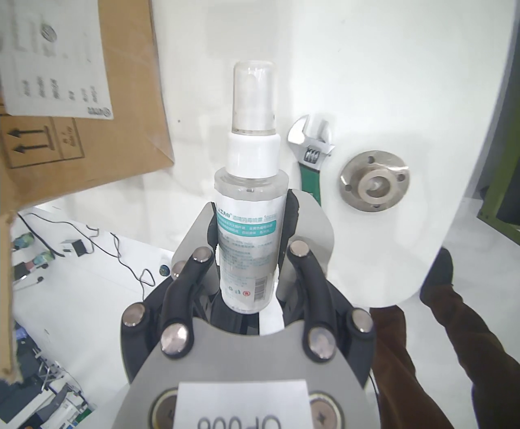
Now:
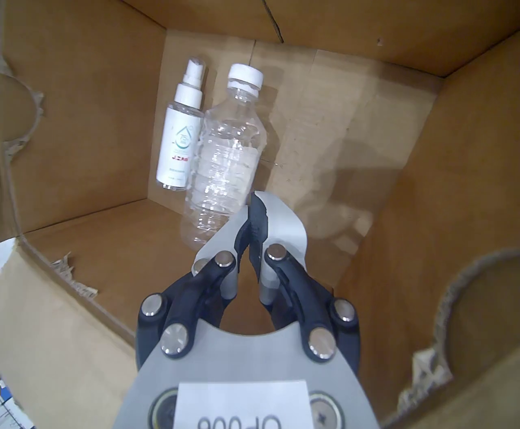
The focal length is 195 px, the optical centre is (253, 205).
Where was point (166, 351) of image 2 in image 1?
on the gripper
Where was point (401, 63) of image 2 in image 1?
out of view
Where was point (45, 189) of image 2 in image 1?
out of view
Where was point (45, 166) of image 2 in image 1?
out of view
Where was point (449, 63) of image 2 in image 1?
out of view
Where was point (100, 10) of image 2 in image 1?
out of view
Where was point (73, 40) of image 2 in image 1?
out of view
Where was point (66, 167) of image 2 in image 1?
out of view
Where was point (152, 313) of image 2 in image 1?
on the gripper
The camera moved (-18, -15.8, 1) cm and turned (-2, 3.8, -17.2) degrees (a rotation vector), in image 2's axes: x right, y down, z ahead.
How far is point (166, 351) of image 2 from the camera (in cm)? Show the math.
Same point in image 1: it moves with the camera, so can't triangulate
Estimated depth ≈ 5.4 cm
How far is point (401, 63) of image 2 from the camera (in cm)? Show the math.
Same point in image 1: out of view, so can't triangulate
Estimated depth ≈ 14.7 cm
